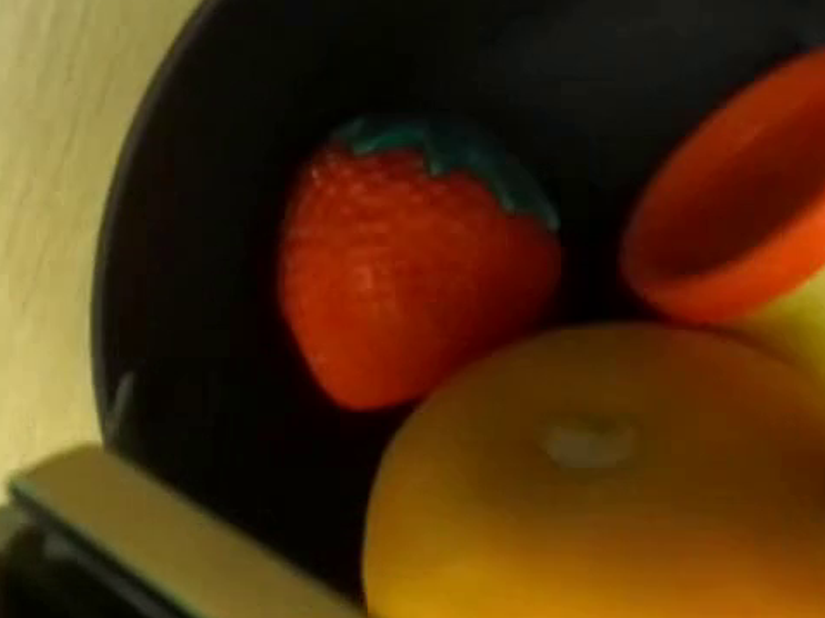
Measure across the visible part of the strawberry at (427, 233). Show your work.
Physical size: about 4.5 cm
Endpoints: (286, 319), (527, 173)
Size in the image = sqrt((527 - 286)^2 + (319 - 173)^2) = 282 px
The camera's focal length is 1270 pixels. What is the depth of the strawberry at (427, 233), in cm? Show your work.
Depth = focal length * physical size / size in the image = 1270 * 4.5 / 282 = 20.3 cm
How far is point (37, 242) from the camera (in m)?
0.250
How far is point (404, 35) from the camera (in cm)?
20.4
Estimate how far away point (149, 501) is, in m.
0.112
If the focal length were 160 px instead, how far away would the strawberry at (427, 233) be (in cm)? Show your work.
Depth = focal length * physical size / size in the image = 160 * 4.5 / 282 = 2.6 cm
